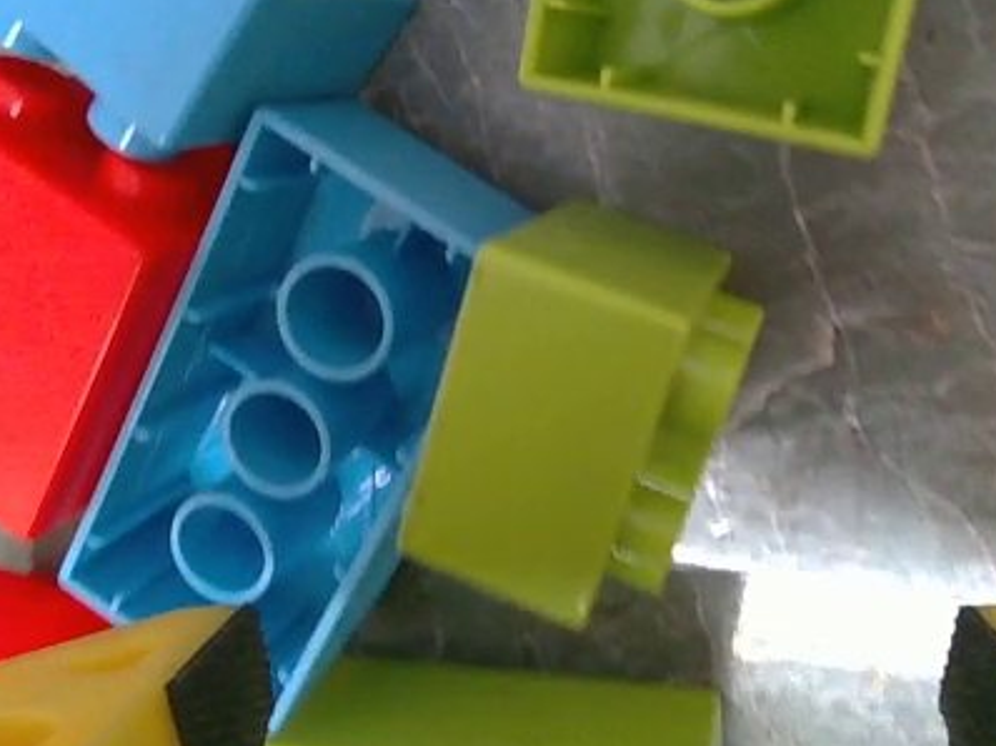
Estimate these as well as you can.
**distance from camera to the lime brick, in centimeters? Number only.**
8.4

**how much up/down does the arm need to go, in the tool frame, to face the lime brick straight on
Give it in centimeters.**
up by 2.6

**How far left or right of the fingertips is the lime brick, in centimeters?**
left by 0.3

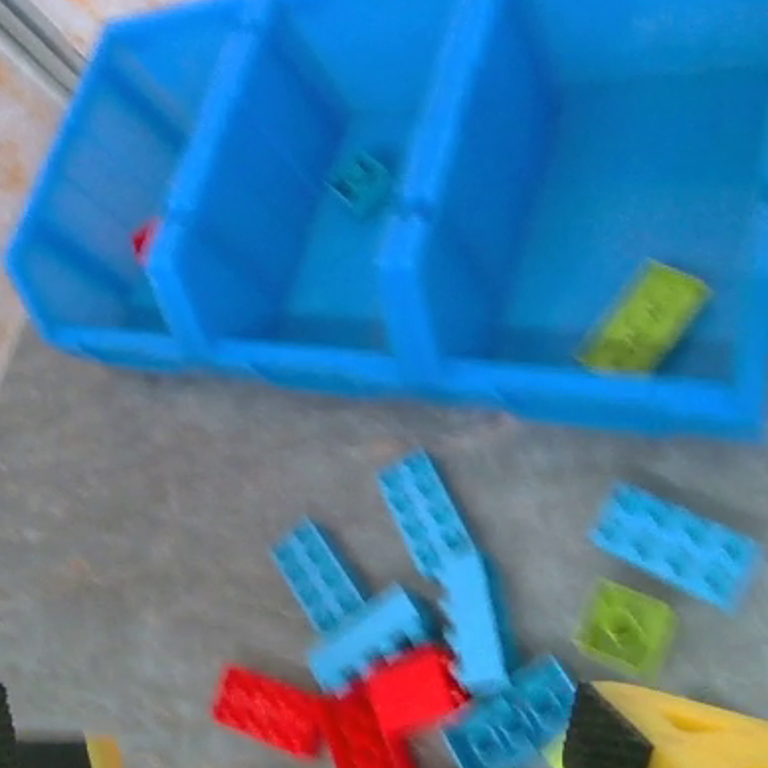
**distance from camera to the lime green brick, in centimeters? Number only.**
38.6

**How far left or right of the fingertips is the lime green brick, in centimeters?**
right by 17.8

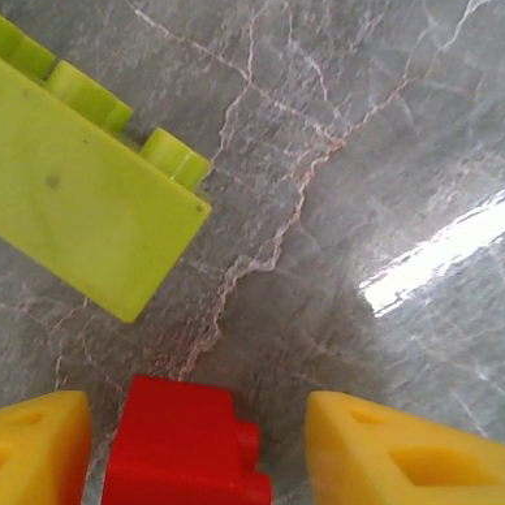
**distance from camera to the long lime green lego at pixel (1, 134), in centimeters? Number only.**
6.5

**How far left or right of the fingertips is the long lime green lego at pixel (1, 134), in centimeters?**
left by 2.5

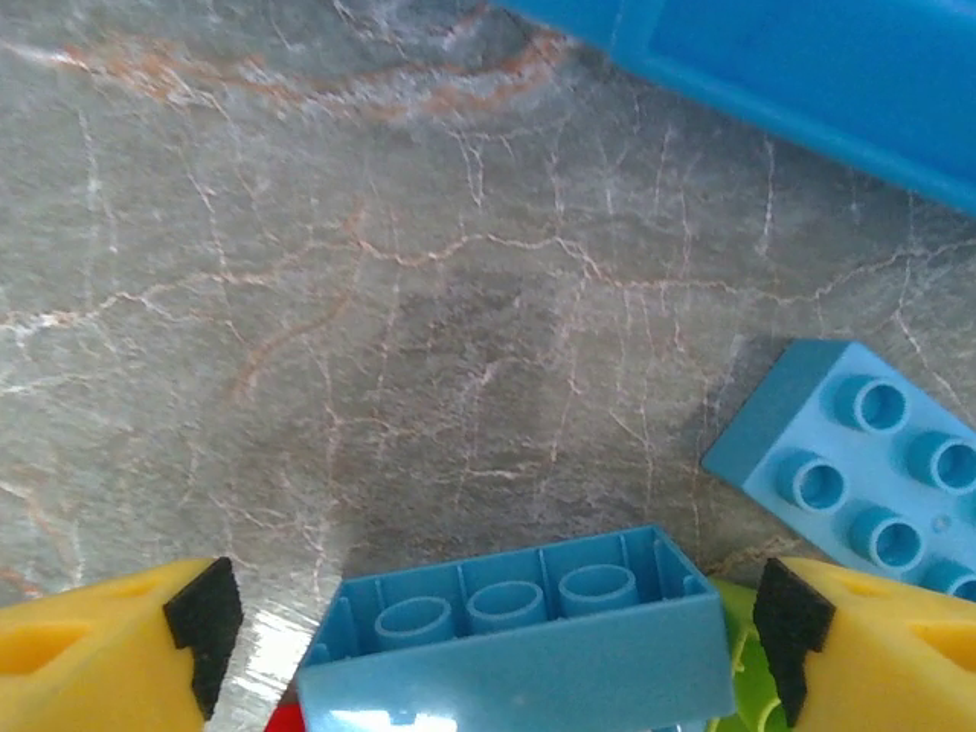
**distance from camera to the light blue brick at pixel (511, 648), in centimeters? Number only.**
8.5

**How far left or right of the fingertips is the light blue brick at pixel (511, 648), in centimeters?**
right by 0.2

